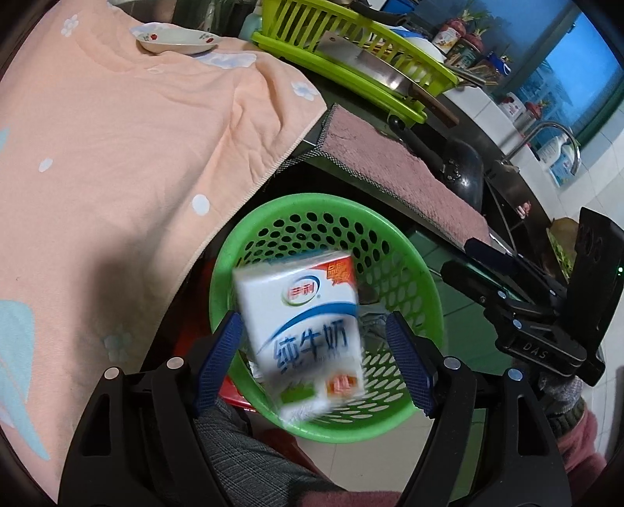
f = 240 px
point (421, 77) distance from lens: 324 mm
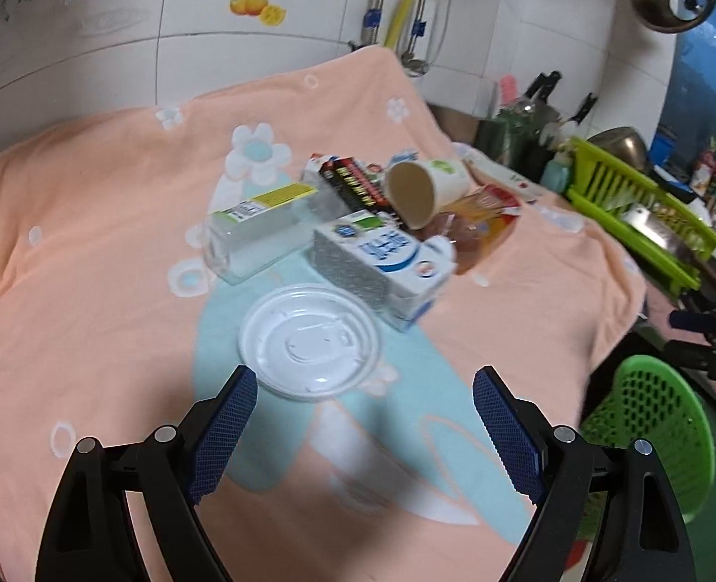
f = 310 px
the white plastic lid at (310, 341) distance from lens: 218 mm
